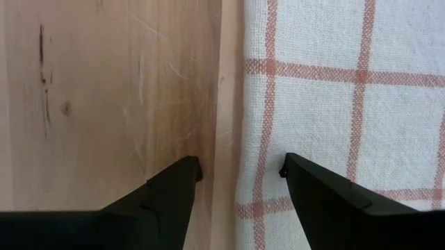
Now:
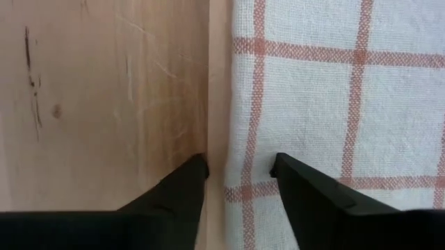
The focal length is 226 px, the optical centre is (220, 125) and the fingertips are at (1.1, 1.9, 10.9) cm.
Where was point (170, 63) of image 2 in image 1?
[182, 65]
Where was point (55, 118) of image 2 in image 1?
[65, 115]
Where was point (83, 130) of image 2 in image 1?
[92, 128]
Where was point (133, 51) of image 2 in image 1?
[146, 53]
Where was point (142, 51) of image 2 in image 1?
[155, 53]
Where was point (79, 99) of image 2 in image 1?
[89, 97]
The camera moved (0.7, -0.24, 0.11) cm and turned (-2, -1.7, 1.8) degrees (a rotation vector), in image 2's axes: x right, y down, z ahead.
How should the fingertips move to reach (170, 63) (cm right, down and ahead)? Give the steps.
Match in image 1: (182, 65)
Lens distortion: small
Corrected for the turn = (182, 65) rotated by (2, 1.7, -1.8) degrees = (187, 58)
Shift in x = 187 − 170 = 17 px
Pixels from centre = 187 − 220 = -33 px
Depth = (focal length × move right − pixels from centre × move ahead) / shift = (226 × 0.7 − (-33) × 0.11) / 17 = (158.2 − (-3.63)) / 17 = 161.83 / 17 = 9.5 cm
Right of the camera = (x − centre x) × depth / focal length = (170 − 220) × 9.5 / 226 = -2.1 cm
Down from the camera = (y − centre y) × depth / focal length = (63 − 125) × 9.5 / 226 = -2.6 cm
From the fingertips = (right, down, depth) − fingertips = (-2.1, -2.6, 9.5) − (1.1, 1.9, 10.9) = (-3.2, -4.5, -1.4) cm
If I closed now, would that point be between the fingertips? no
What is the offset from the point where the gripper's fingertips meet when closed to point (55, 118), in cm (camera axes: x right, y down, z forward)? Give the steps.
Match in image 1: (65, 115)
Lens distortion: small
Corrected for the turn = (65, 115) rotated by (2, 1.7, -1.8) degrees = (74, 112)
Shift in x = 74 − 55 = 19 px
Pixels from centre = 74 − 220 = -146 px
Depth = (focal length × move right − pixels from centre × move ahead) / shift = (226 × 0.7 − (-146) × 0.11) / 19 = (158.2 − (-16.06)) / 19 = 174.26 / 19 = 9.2 cm
Right of the camera = (x − centre x) × depth / focal length = (55 − 220) × 9.2 / 226 = -6.7 cm
Down from the camera = (y − centre y) × depth / focal length = (118 − 125) × 9.2 / 226 = -0.3 cm
From the fingertips = (right, down, depth) − fingertips = (-6.7, -0.3, 9.2) − (1.1, 1.9, 10.9) = (-7.8, -2.2, -1.7) cm
If I closed now, would that point be between the fingertips? no
